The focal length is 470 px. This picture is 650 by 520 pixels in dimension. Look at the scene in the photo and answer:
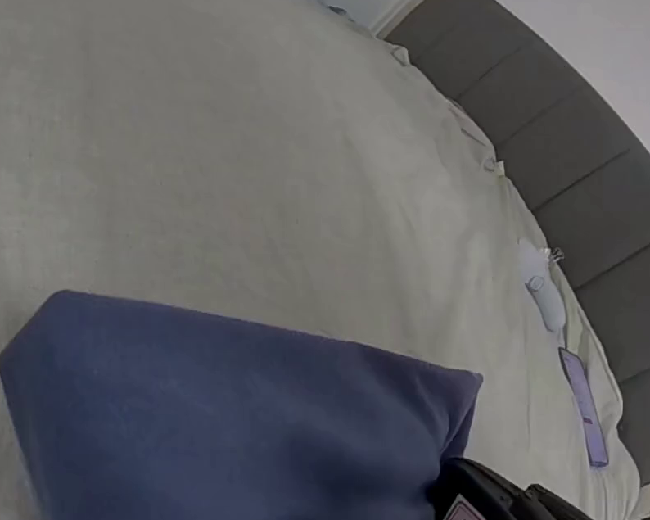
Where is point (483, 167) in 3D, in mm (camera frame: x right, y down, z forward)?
(283, -172, 813)

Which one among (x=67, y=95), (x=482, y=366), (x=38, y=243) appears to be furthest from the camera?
(x=482, y=366)

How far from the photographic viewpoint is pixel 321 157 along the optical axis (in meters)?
0.349

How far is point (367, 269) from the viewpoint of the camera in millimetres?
300

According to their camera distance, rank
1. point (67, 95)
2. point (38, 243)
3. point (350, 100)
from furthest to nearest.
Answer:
point (350, 100)
point (67, 95)
point (38, 243)

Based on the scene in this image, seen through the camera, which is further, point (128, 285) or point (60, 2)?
point (60, 2)

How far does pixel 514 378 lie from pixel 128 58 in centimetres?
40.1

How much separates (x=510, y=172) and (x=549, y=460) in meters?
0.602

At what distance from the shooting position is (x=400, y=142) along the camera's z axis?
533 mm

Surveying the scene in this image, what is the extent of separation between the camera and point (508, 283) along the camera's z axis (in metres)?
0.544

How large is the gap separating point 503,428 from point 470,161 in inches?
20.66

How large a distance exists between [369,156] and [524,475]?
0.298 meters

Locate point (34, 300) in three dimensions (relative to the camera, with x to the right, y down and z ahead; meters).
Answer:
(-0.090, 0.009, 0.126)

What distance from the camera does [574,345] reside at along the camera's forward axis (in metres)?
0.664

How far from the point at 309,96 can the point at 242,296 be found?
0.274m

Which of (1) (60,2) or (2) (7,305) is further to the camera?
(1) (60,2)

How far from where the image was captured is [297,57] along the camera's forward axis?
1.570ft

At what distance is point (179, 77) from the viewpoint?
0.921 feet

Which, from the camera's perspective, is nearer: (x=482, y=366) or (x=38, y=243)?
(x=38, y=243)

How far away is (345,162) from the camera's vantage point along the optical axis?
37.9cm

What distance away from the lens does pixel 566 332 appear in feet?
2.184

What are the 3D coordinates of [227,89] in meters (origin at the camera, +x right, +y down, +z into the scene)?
(-0.060, -0.121, 0.314)

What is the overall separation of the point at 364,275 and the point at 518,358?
0.800 ft
